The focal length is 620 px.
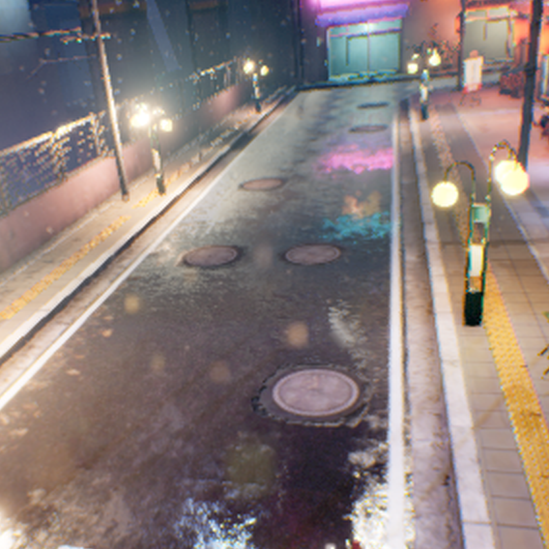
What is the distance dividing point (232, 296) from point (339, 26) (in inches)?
1251

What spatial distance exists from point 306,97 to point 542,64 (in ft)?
44.0

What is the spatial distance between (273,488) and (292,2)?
3610cm

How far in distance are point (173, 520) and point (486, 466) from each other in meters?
3.06

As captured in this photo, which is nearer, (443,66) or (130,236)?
(130,236)

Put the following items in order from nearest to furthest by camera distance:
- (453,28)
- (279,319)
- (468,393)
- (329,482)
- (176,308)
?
(329,482), (468,393), (279,319), (176,308), (453,28)

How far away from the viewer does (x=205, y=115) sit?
2662cm

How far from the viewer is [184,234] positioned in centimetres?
1427

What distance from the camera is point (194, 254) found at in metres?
13.0

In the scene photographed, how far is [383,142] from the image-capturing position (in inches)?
864

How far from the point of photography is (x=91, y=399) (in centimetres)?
795

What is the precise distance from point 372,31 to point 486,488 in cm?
3645

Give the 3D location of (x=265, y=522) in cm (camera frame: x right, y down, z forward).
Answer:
(-10, 237, 576)

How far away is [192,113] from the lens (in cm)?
2478

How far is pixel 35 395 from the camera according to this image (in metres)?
8.12

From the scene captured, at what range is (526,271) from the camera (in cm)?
1033

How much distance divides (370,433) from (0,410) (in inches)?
188

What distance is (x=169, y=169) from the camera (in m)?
20.2

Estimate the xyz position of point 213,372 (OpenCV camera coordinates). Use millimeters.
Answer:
(-876, 1367, 8427)

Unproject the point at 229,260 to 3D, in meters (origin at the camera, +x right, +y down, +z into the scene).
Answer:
(-0.98, -0.26, 12.49)

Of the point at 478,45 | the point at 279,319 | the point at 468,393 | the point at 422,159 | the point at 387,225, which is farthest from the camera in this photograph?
the point at 478,45

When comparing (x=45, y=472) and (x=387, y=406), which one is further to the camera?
(x=387, y=406)

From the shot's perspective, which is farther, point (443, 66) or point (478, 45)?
point (478, 45)
